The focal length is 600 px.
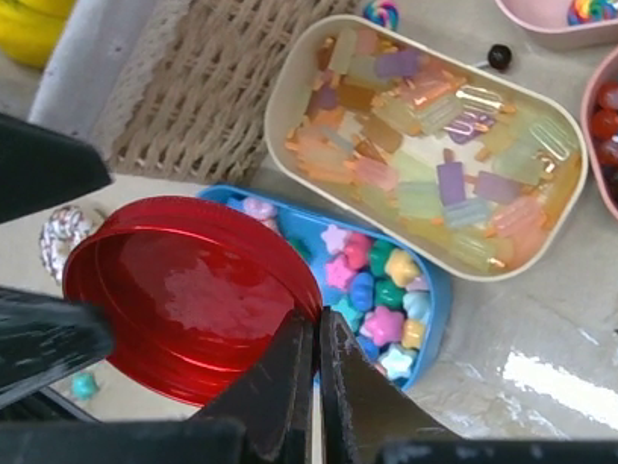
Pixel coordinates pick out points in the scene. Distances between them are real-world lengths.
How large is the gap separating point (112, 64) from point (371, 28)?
0.488 feet

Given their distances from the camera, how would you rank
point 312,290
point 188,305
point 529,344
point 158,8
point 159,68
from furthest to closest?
1. point 529,344
2. point 159,68
3. point 158,8
4. point 188,305
5. point 312,290

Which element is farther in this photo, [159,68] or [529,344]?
[529,344]

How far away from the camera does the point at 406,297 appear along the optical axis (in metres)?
0.355

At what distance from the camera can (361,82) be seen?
1.207 feet

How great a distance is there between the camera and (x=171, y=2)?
28.0 centimetres

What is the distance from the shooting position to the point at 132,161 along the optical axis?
338 millimetres

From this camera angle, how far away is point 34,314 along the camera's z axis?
0.118 meters

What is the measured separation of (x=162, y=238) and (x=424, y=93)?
9.58 inches

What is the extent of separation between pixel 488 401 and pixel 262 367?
28.5cm

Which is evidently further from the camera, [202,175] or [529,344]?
[202,175]

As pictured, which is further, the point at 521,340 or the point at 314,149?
the point at 314,149

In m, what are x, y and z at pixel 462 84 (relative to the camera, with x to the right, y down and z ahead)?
(0.088, -0.084, 0.341)

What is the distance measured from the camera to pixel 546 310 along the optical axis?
0.336 m

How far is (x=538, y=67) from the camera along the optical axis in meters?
0.335

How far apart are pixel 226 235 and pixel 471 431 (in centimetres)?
28.2

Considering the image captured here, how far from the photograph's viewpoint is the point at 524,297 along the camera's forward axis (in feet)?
1.120

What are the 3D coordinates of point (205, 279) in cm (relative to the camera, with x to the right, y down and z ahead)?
(-2.6, 1.2, 15.1)

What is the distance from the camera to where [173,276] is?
15.2 centimetres

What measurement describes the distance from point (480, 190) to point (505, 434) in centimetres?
14.5

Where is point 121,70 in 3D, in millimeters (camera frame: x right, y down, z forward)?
(-88, -76, 284)

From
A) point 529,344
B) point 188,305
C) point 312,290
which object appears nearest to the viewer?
point 312,290

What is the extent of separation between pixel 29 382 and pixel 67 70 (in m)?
0.180
